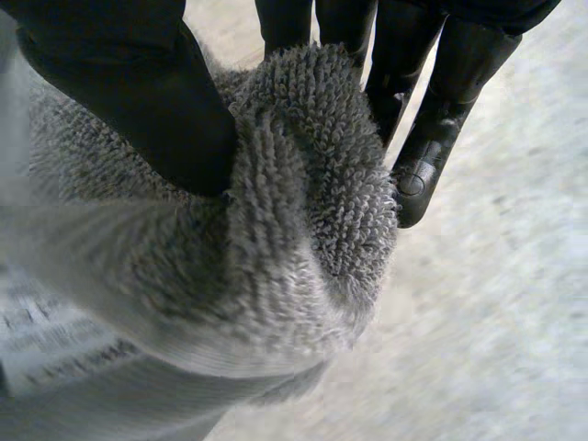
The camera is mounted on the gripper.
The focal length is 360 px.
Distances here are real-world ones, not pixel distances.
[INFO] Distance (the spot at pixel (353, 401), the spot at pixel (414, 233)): 11.6 inches
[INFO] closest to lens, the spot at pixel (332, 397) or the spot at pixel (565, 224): the spot at pixel (332, 397)
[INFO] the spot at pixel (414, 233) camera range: 24.9 inches
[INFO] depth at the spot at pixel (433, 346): 24.0 inches
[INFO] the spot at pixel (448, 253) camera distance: 25.1 inches
